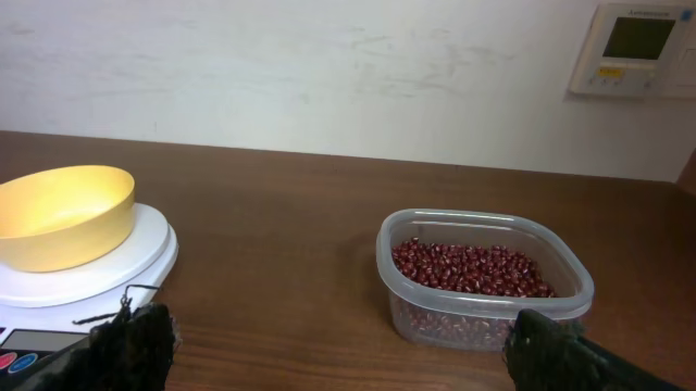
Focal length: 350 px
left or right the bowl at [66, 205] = Left.
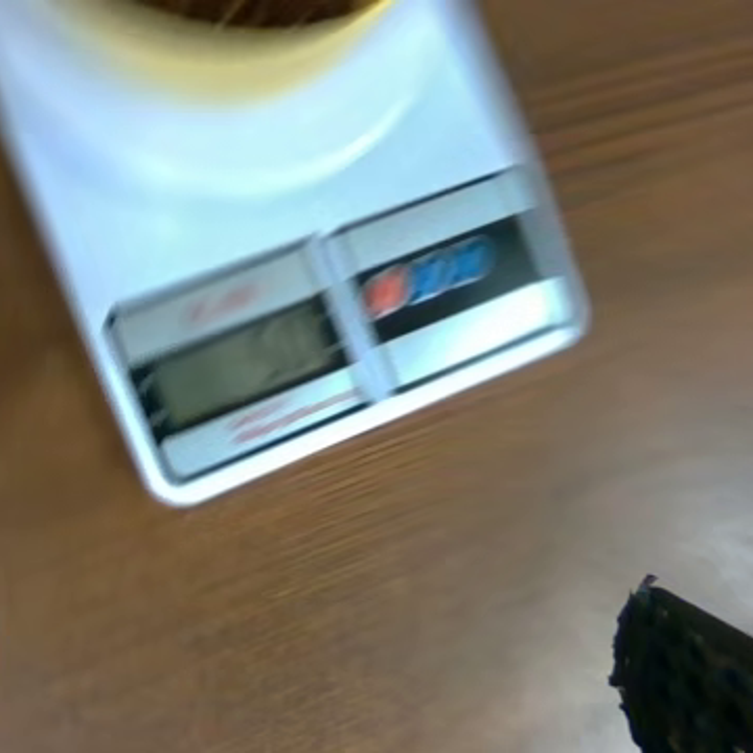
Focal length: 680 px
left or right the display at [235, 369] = Left.
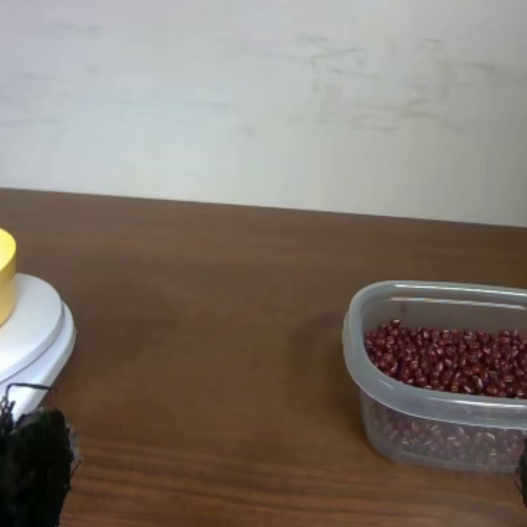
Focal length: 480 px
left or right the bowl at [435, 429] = Right.
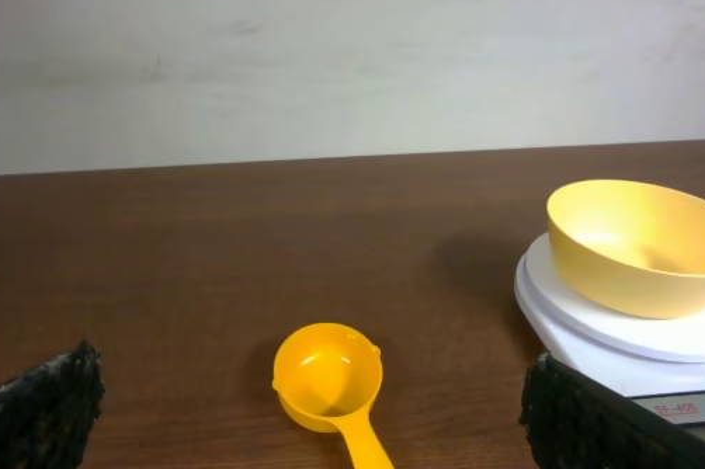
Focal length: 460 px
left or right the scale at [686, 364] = Right.
